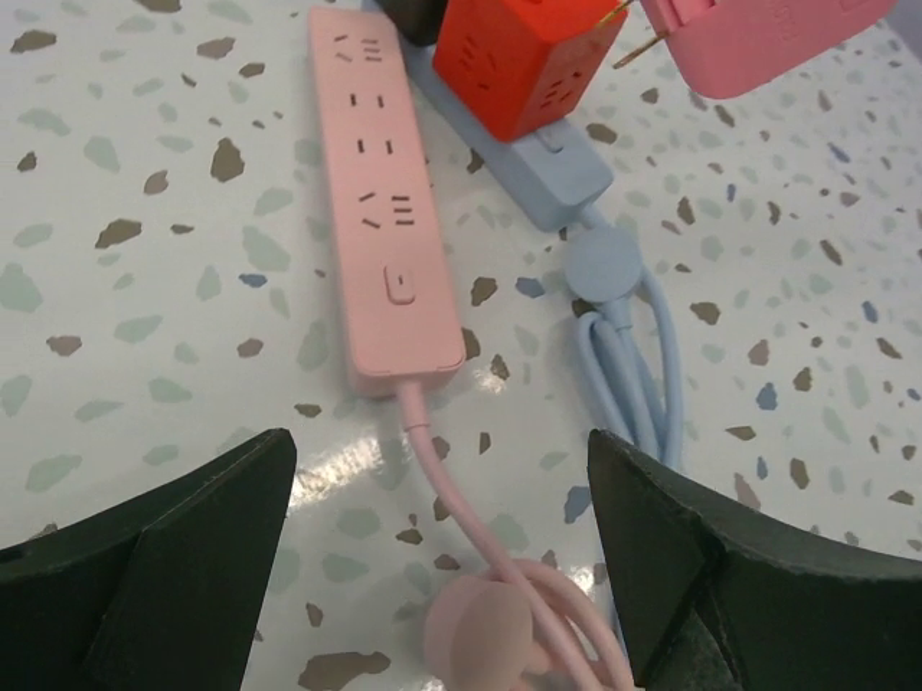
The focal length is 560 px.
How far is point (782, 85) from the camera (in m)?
0.433
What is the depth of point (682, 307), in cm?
31.2
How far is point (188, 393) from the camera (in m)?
0.217
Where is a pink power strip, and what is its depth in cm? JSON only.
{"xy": [405, 337], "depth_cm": 21.4}
